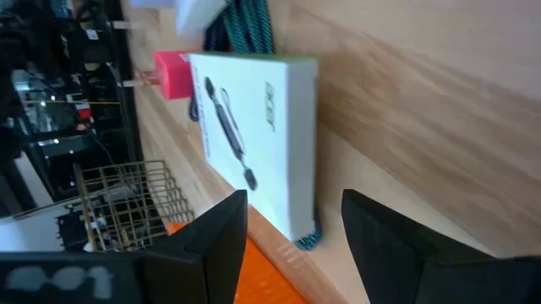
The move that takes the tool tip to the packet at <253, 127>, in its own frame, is 2.0 cm to the left, 2.3 cm up and 3.2 cm forward.
